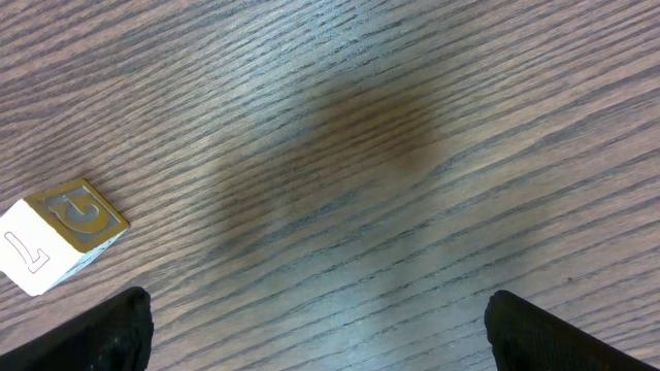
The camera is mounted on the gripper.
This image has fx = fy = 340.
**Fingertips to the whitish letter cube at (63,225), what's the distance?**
0.105 m

